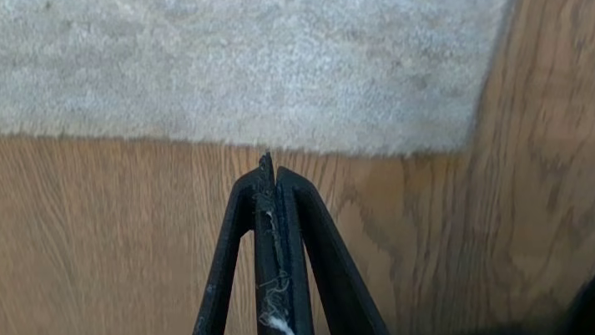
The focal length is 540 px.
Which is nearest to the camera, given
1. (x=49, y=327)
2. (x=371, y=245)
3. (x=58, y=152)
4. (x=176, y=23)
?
(x=176, y=23)

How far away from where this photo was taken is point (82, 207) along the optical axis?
0.508 meters

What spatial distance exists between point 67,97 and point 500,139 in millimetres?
372

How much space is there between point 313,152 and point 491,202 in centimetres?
17.9

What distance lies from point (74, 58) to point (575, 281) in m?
0.519

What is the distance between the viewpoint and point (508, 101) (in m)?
0.474

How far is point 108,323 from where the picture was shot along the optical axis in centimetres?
58.1

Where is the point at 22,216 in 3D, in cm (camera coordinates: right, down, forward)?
(-28.0, 4.9, 51.3)

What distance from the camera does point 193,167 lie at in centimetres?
49.1

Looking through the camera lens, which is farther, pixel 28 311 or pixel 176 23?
pixel 28 311

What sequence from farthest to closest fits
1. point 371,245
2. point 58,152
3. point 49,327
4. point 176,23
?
point 49,327 → point 371,245 → point 58,152 → point 176,23

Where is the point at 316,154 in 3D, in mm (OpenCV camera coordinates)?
(14, -10, 465)

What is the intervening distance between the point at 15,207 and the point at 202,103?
0.230 metres

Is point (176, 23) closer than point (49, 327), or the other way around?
point (176, 23)

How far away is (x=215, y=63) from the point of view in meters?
0.436

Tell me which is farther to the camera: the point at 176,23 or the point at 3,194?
the point at 3,194

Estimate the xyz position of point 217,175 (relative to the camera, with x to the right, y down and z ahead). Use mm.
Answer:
(-76, 9, 496)

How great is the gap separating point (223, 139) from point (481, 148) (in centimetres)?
22.4

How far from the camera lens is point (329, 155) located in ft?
1.613

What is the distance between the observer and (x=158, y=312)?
57.4 centimetres

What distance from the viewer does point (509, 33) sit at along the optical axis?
0.448 metres

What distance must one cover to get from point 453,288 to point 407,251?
70mm

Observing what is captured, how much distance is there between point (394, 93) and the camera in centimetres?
44.2
